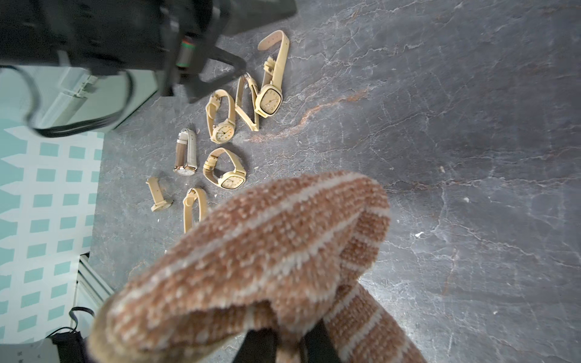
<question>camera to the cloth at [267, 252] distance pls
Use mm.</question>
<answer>Seen from the camera, the cloth at [267, 252] lies at a depth of 52mm.</answer>
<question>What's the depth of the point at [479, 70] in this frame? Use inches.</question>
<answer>In camera coordinates, the point at [479, 70] has a depth of 7.0in.</answer>
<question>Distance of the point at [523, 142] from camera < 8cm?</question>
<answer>No.</answer>
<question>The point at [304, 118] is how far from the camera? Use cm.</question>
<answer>In this image, the depth of the point at [304, 118] is roughly 25.8cm.</answer>
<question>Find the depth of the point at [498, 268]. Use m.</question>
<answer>The point at [498, 268] sits 0.166m from the camera.</answer>
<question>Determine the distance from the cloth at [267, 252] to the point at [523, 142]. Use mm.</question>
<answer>Measured point to point, the cloth at [267, 252] and the point at [523, 142] are 228mm apart.</answer>
